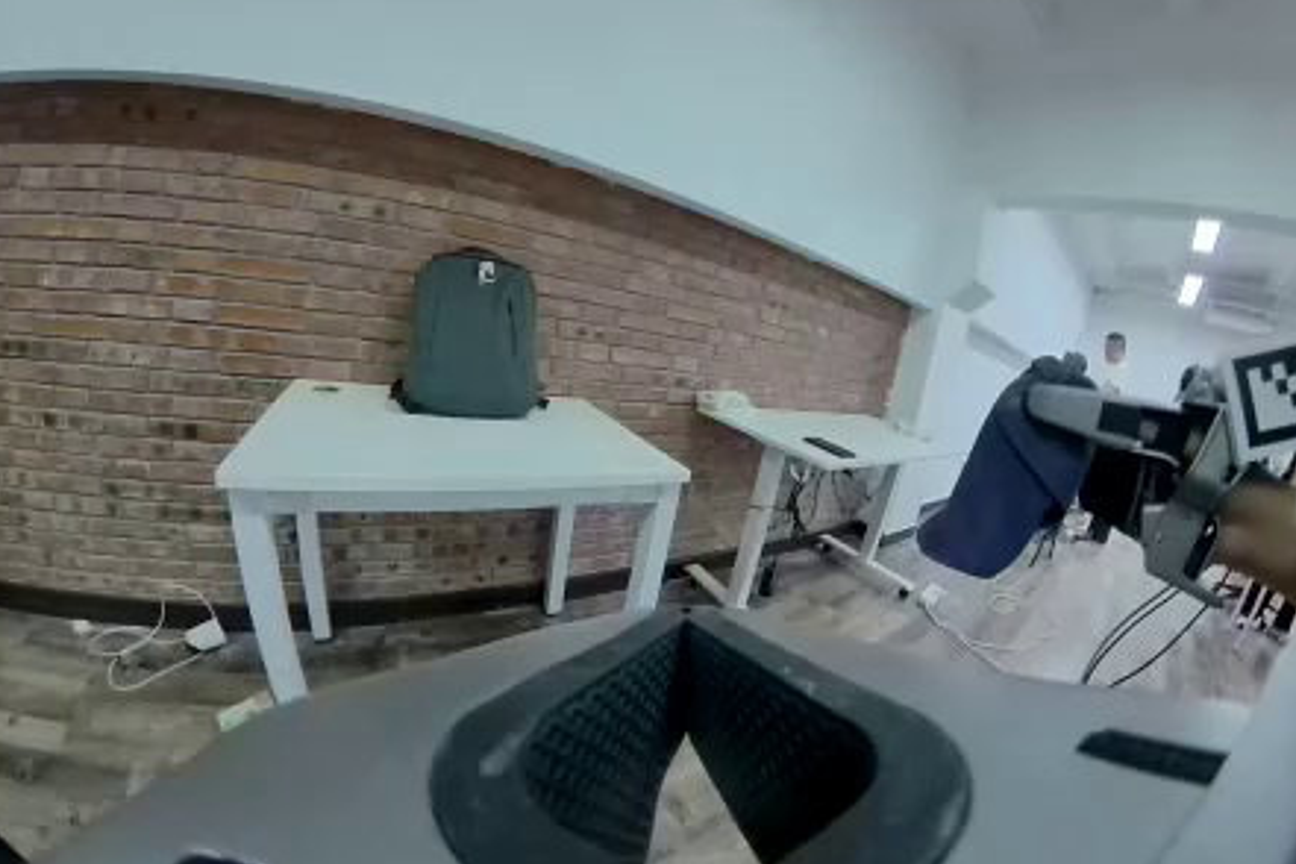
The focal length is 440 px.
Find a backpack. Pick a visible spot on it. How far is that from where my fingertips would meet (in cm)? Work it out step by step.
Where the fingertips would meet: at (703, 600), depth ≈ 11.0 cm
Backpack: at (468, 336), depth ≈ 90.6 cm
Ahead = object depth - fingertip depth = 90.6 - 11.0 = 79.6 cm
Right of the fingertips ≈ -45.1 cm
Down from the fingertips ≈ -18.4 cm
Straight-line distance = √(ahead² + right² + down²) = √(79.6² + (-45.1)² + (-18.4)²) = 93.3 cm
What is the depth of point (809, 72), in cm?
137.3
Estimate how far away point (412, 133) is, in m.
0.921
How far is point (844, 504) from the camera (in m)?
2.356
